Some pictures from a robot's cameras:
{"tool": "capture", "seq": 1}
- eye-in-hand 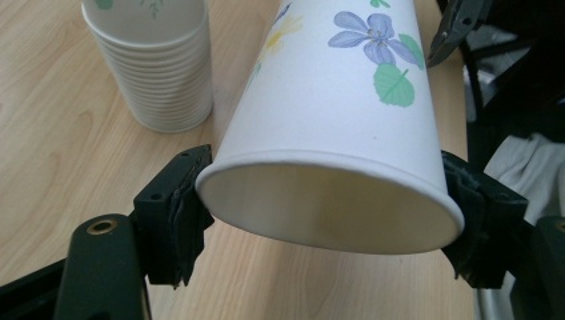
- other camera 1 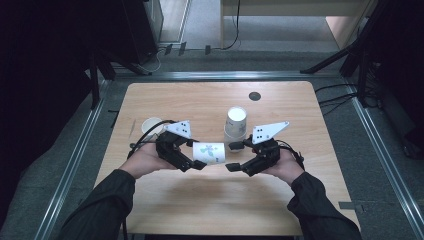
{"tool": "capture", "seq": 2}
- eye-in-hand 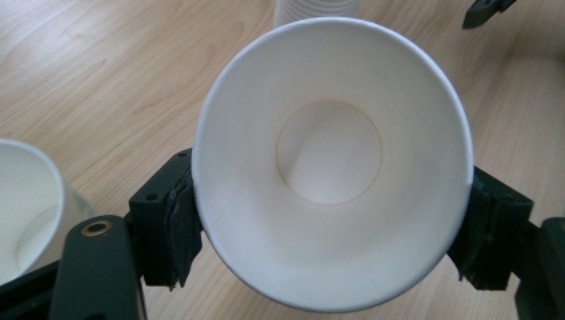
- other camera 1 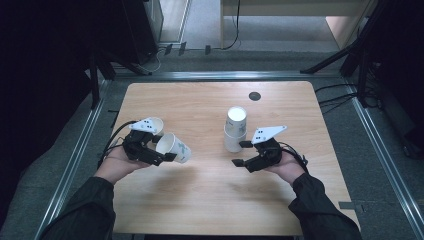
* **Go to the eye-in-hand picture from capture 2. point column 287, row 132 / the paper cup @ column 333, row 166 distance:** 2.5 cm.
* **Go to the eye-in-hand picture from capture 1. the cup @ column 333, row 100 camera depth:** 6.5 cm.
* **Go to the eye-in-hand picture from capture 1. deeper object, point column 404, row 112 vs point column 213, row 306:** Point column 213, row 306.
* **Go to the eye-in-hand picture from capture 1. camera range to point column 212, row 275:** 20.5 cm.
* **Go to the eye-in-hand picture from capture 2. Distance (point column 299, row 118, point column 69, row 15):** 27.8 cm.
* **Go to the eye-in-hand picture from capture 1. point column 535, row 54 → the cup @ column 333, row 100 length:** 43.2 cm.
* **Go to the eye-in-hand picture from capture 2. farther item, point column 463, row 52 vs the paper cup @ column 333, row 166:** Point column 463, row 52.
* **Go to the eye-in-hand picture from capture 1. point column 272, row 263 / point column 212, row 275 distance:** 4.4 cm.
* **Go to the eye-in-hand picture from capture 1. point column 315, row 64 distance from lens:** 7.2 cm.
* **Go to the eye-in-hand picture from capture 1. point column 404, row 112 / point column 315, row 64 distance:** 2.4 cm.
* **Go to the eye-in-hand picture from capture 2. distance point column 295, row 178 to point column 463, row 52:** 30.3 cm.
